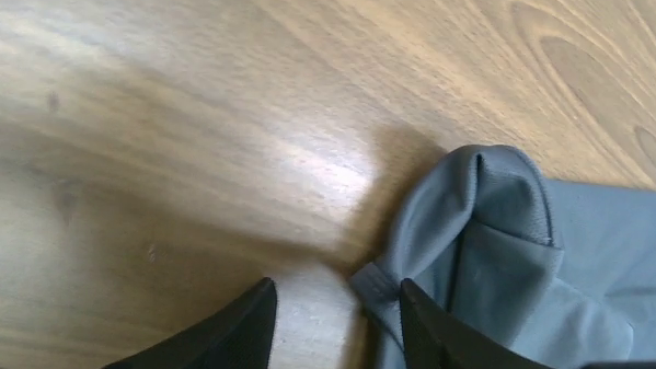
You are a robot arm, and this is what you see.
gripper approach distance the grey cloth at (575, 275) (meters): 0.05
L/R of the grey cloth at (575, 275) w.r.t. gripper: right
